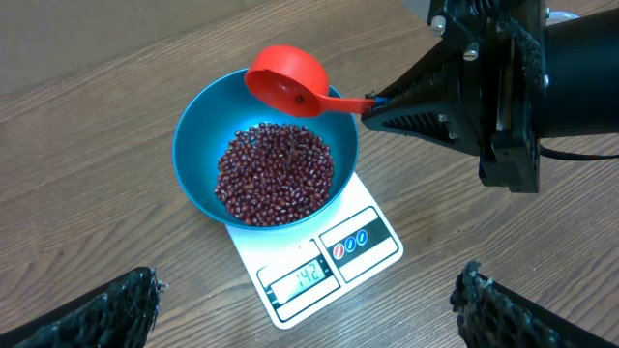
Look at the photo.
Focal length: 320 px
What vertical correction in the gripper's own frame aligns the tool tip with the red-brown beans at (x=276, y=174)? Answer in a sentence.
It's 2.6 inches down.
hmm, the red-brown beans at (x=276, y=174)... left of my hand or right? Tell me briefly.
Left, that's it.
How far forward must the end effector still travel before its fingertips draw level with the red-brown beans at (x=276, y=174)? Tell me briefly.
Roughly 8.4 inches.
